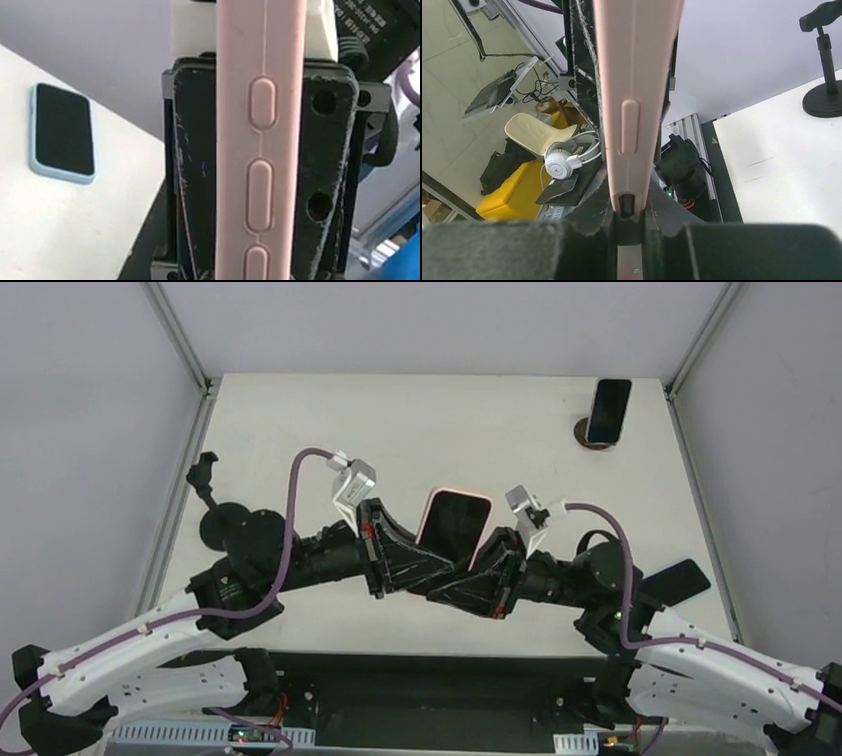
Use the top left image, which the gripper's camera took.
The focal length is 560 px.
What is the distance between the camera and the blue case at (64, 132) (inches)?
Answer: 26.4
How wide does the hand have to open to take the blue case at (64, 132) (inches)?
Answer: 3.0
